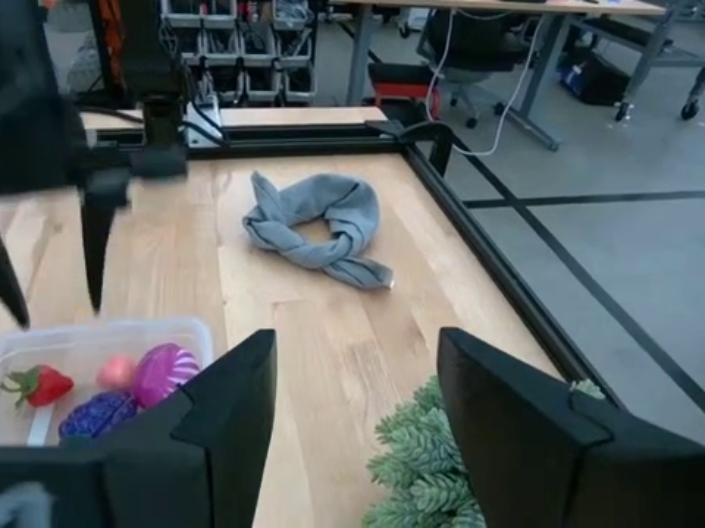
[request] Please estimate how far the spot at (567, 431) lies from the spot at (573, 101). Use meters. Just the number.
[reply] 4.15
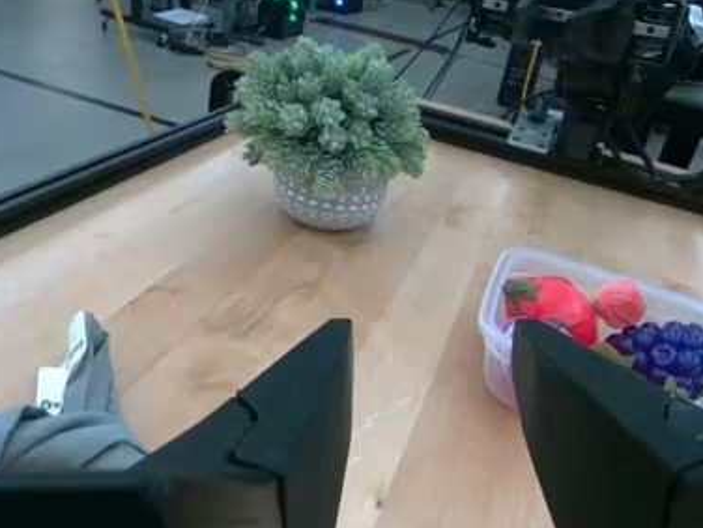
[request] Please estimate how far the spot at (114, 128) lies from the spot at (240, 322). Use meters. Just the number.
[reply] 2.58
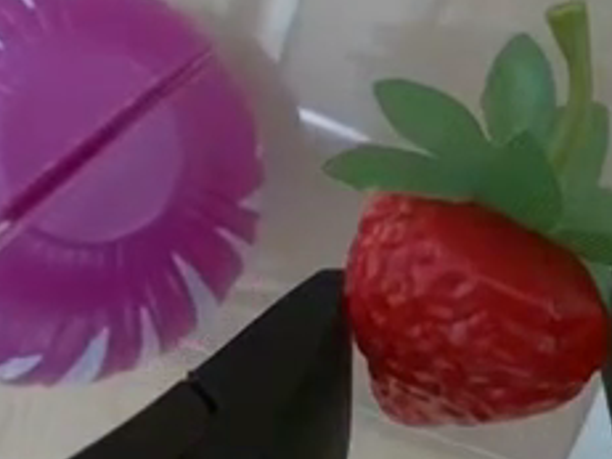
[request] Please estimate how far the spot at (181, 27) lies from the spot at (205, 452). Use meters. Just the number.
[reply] 0.07
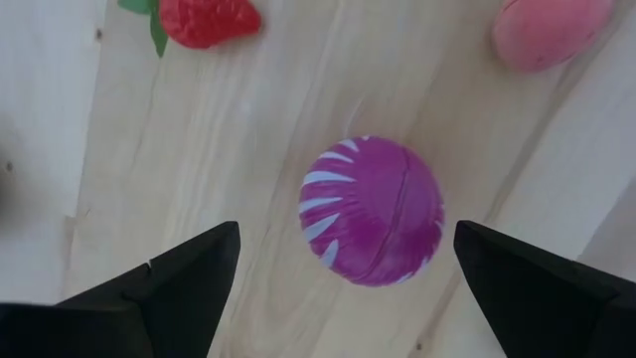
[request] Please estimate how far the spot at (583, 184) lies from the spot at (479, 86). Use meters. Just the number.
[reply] 0.06
